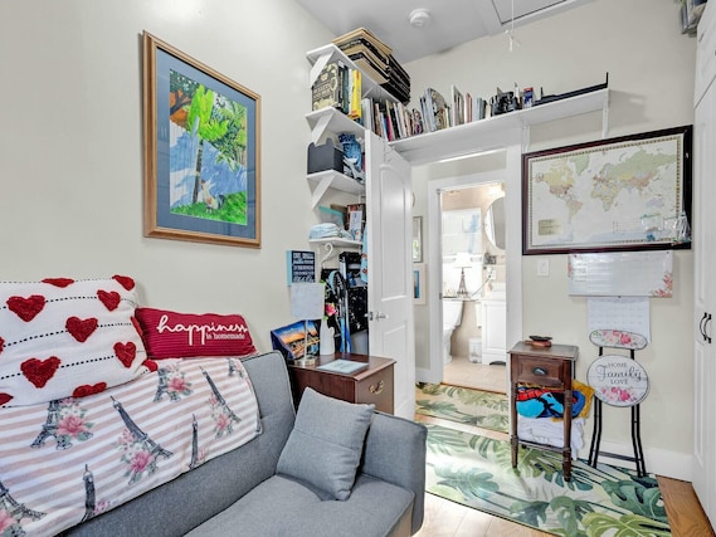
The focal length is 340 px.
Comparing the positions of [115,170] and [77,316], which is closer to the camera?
[77,316]

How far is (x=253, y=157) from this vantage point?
1.80 meters

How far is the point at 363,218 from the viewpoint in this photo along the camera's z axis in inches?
94.7

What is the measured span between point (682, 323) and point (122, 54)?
3023 millimetres

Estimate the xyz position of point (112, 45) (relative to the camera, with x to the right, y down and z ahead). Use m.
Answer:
(-0.91, -0.83, 1.31)

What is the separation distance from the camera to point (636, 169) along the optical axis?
1.96 meters

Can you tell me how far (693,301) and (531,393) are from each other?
40.3 inches

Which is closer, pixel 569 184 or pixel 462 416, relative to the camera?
pixel 569 184

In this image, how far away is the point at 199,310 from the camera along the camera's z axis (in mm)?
1559

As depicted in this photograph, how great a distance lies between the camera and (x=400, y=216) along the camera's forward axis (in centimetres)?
257

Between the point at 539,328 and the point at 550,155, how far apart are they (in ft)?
3.82

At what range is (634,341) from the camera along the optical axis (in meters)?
1.96

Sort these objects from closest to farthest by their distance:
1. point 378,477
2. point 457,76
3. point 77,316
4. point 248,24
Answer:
point 77,316 → point 378,477 → point 248,24 → point 457,76

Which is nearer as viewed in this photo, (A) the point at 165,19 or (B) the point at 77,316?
(B) the point at 77,316

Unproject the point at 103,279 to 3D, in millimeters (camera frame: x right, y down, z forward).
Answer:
(-886, 40, 1227)

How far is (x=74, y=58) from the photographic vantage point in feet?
3.98

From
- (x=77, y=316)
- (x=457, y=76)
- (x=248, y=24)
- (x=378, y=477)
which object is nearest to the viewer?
(x=77, y=316)

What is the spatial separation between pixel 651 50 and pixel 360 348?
2561 millimetres

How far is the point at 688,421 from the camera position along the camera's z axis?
6.06ft

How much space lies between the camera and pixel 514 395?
2090mm

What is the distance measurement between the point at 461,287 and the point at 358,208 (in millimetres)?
2549

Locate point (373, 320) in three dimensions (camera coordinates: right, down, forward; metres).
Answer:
(0.10, 0.33, 2.15)

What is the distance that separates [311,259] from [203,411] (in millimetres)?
1147
